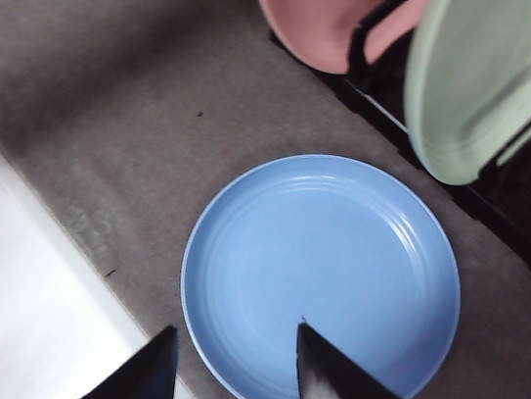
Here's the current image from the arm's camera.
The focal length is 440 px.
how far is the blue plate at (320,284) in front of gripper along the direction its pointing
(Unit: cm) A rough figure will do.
~20 cm

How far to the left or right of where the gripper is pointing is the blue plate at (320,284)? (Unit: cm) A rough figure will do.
right 7 cm

